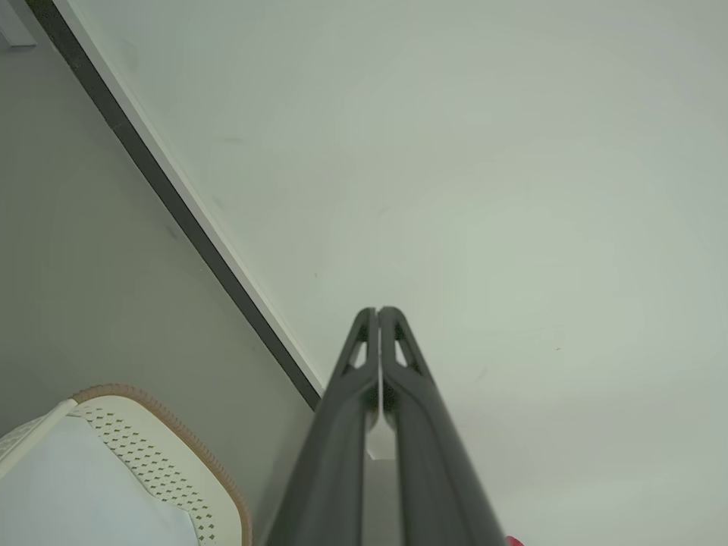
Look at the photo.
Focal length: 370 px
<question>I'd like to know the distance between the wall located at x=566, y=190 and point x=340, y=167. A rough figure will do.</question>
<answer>0.37 m</answer>
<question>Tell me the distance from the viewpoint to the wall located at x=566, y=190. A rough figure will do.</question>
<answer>0.59 m</answer>
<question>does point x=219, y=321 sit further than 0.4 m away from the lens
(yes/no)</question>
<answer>Yes</answer>
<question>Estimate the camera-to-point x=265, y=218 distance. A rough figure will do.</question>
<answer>0.68 m</answer>
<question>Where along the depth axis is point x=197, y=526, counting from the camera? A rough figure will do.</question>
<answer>0.46 m</answer>
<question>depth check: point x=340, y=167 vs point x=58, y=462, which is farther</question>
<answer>Point x=340, y=167</answer>
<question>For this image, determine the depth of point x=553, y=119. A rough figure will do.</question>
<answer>0.54 m</answer>
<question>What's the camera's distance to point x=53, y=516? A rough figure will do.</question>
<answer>0.35 m</answer>
